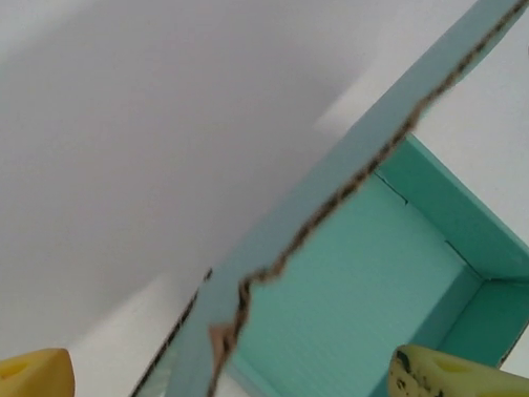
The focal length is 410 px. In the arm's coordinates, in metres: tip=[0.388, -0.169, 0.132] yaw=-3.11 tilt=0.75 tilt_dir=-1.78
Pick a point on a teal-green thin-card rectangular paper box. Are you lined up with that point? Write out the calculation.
Teal-green thin-card rectangular paper box: at (379, 255)
Where the gripper would land if lowered straight down: (182, 346)
Gap right in the image: about 0.114 m
Gap up in the image: about 0.049 m
Image right, in the arm's axes = (cos(yaw), sin(yaw)) = (cos(-3.11), sin(-3.11)) = (-1.000, -0.032)
Image up, in the arm's axes = (-sin(yaw), cos(yaw)) = (0.032, -1.000)
Move = gap right * image right + gap up * image up = 0.114 * (-1.000, -0.032) + 0.049 * (0.032, -1.000) = (-0.112, -0.053) m
New position = tip + move = (0.388, -0.169) + (-0.112, -0.053) = (0.276, -0.222) m
Length of the move = sqrt((-0.112)^2 + (-0.053)^2) = 0.124 m
Lined up (within 0.02 m)? 0.124 >= 0.02, so no
